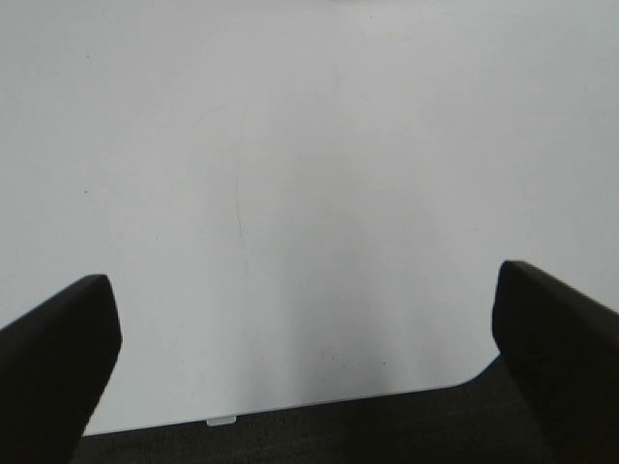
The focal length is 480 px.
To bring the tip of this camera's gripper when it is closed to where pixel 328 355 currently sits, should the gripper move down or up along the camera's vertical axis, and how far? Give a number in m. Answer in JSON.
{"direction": "down", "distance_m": 0.067}

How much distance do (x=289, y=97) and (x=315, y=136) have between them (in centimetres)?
4.5

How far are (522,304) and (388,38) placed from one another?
36.8cm

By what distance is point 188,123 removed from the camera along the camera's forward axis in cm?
39.6

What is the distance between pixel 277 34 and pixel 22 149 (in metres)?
0.233

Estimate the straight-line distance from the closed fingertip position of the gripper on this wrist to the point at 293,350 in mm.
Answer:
216

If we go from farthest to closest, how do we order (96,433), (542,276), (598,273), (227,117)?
(227,117) > (598,273) > (96,433) > (542,276)

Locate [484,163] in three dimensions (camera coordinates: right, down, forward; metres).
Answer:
(0.140, -0.037, 0.382)

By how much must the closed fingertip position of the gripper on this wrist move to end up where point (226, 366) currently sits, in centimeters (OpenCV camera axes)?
(-5.4, 7.3, 20.2)

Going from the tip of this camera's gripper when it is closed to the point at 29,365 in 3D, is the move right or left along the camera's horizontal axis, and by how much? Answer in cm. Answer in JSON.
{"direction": "left", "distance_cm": 5.1}

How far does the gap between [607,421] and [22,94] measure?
458 mm

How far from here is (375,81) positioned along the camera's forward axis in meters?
0.412

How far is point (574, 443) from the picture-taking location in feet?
0.298

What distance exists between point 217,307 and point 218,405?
6.4cm

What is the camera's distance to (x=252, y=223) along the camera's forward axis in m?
0.363

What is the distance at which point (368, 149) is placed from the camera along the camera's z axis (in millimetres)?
387

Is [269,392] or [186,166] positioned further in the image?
[186,166]

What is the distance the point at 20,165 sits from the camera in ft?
1.251

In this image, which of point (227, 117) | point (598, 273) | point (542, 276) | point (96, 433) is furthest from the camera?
point (227, 117)

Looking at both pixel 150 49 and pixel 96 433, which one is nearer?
pixel 96 433

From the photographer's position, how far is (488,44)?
16.79 inches

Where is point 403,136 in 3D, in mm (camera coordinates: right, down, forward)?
(79, -61, 391)

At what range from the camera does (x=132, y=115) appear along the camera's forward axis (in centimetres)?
39.9

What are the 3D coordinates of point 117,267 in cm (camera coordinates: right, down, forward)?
(-13.9, 4.1, 34.9)

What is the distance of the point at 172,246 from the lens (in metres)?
0.356

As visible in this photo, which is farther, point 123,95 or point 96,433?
point 123,95

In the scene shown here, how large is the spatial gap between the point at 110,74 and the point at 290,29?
0.532ft
